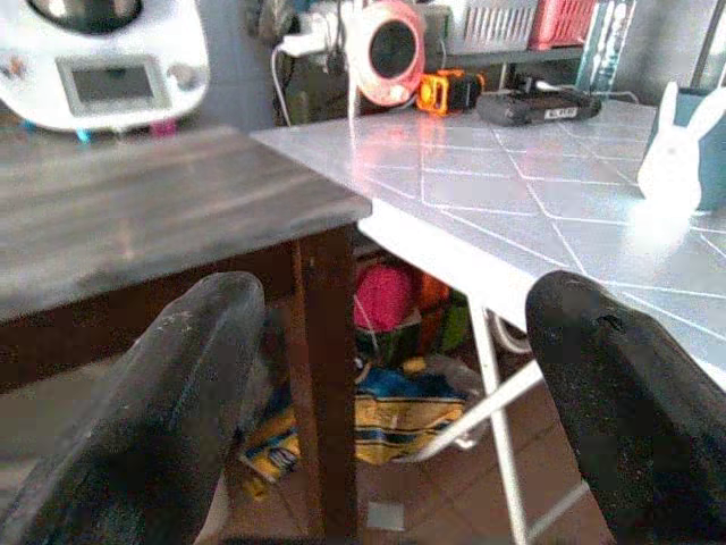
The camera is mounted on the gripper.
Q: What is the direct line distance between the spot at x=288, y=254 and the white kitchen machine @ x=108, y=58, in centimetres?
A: Measured point to point, the spot at x=288, y=254 and the white kitchen machine @ x=108, y=58 are 43.7 cm apart.
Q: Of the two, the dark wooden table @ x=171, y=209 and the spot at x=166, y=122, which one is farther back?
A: In terms of distance to the camera, between the dark wooden table @ x=171, y=209 and the spot at x=166, y=122 the larger belongs to the spot at x=166, y=122.
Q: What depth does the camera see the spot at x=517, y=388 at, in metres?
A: The depth of the spot at x=517, y=388 is 0.580 m.
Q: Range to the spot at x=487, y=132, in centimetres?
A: The camera is separated from the spot at x=487, y=132 by 67.7 cm.
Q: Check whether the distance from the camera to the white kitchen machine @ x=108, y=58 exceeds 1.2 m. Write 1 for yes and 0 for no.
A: 0
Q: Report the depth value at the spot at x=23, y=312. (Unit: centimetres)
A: In camera coordinates, the spot at x=23, y=312 has a depth of 30.2 cm.
